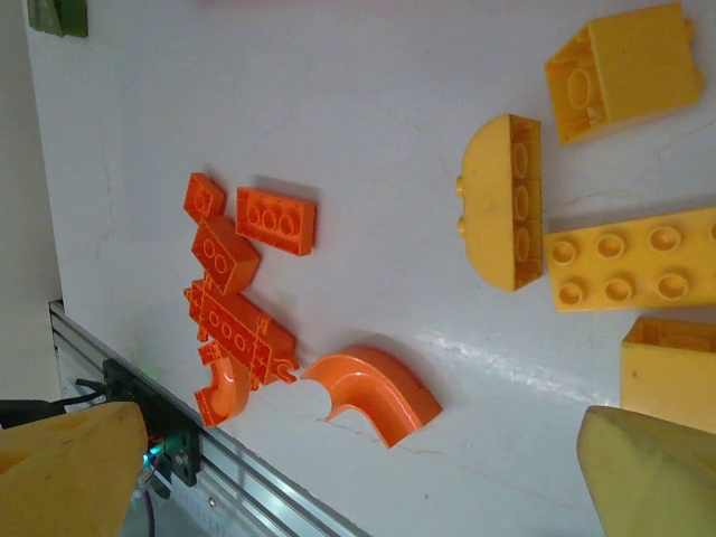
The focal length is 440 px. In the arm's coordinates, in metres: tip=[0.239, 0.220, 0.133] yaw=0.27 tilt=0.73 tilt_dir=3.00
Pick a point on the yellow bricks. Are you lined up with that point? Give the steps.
Yellow bricks: at (627, 263)
Spot straight below the gripper: (543, 305)
Offset right in the image ≈ 0.029 m
Offset up in the image ≈ 0.024 m
Image right, in the arm's axes = (cos(yaw), sin(yaw)) = (cos(0.27), sin(0.27)) = (0.964, 0.267)
Image up, in the arm's axes = (-sin(yaw), cos(yaw)) = (-0.267, 0.964)
Move = offset right × image right + offset up × image up = 0.029 × (0.964, 0.267) + 0.024 × (-0.267, 0.964) = (0.022, 0.031) m
Goal = tip + move = (0.239, 0.220) + (0.022, 0.031) = (0.261, 0.251) m
Distance to move = √(0.022² + 0.031²) = 0.038 m
Lined up (within 0.02 m)? 0.038 ≥ 0.02, so no
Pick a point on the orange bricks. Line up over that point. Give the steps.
Orange bricks: at (241, 252)
Spot straight below the gripper: (543, 305)
Offset right in the image ≈ -0.193 m
Offset up in the image ≈ 0.005 m
Image right, in the arm's axes = (cos(yaw), sin(yaw)) = (cos(0.27), sin(0.27)) = (0.964, 0.267)
Image up, in the arm's axes = (-sin(yaw), cos(yaw)) = (-0.267, 0.964)
Move = offset right × image right + offset up × image up = -0.193 × (0.964, 0.267) + 0.005 × (-0.267, 0.964) = (-0.187, -0.047) m
Goal = tip + move = (0.239, 0.220) + (-0.187, -0.047) = (0.052, 0.173) m
Distance to move = √((-0.187)² + (-0.047)²) = 0.193 m
Already lined up (within 0.02 m)? 0.193 ≥ 0.02, so no
